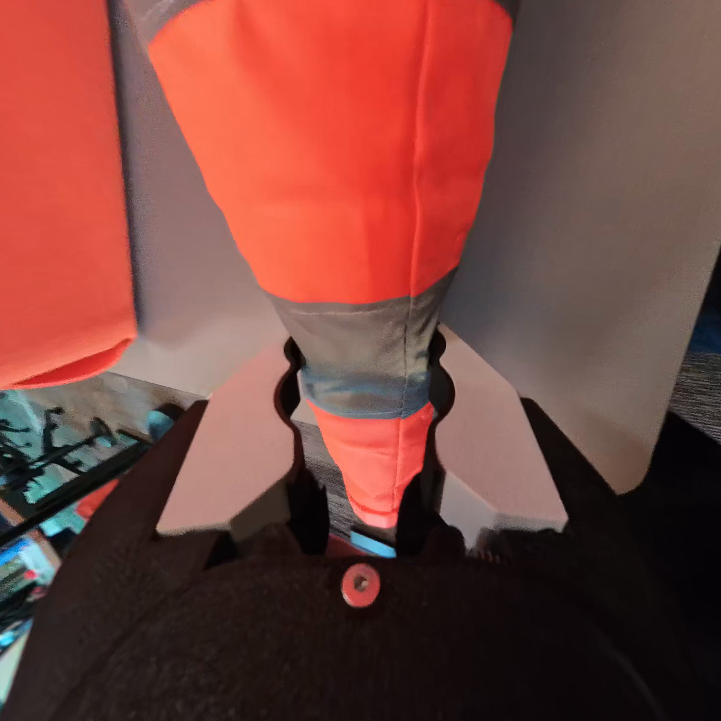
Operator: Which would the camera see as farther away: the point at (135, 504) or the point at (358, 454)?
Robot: The point at (358, 454)
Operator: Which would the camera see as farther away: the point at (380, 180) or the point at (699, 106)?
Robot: The point at (699, 106)
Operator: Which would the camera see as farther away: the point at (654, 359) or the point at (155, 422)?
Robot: The point at (155, 422)
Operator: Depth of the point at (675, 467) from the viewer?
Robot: 29.3 cm
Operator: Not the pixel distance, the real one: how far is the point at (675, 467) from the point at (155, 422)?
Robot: 207.6 cm
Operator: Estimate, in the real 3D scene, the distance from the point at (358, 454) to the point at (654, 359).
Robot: 14.3 cm
